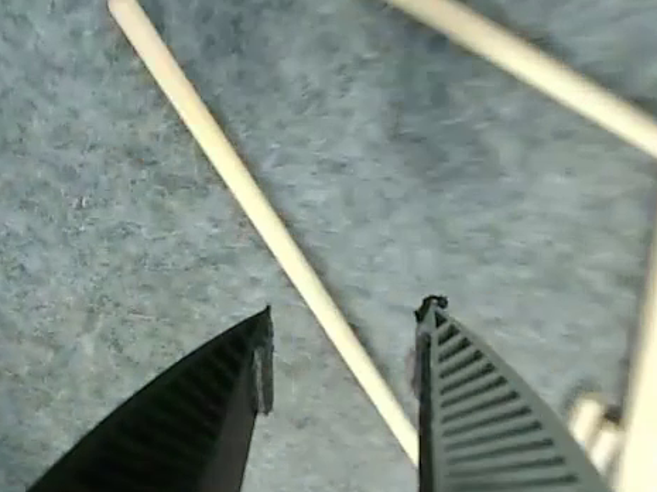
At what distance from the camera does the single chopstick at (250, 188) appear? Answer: It's 0.145 m away.
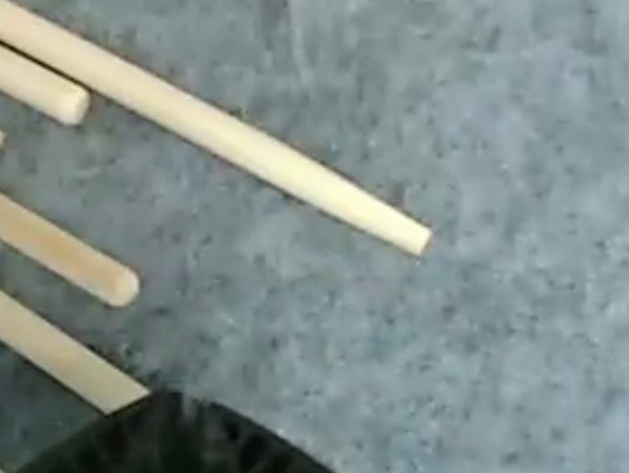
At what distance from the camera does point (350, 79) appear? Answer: It's 0.145 m away.
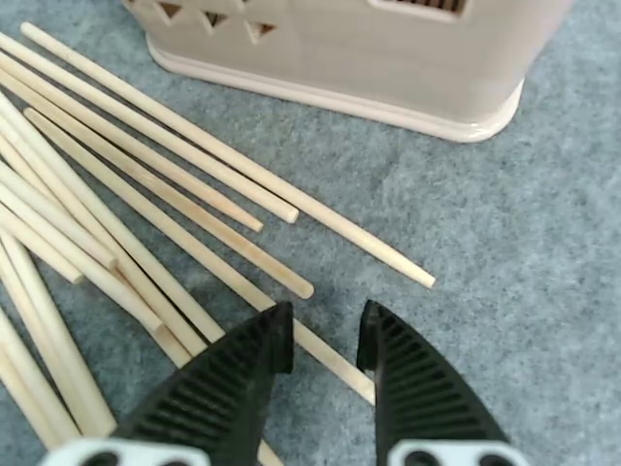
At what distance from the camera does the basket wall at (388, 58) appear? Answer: It's 0.127 m away.
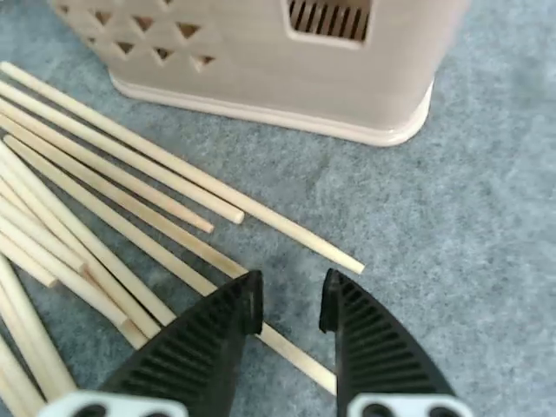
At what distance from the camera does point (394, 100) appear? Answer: It's 0.136 m away.
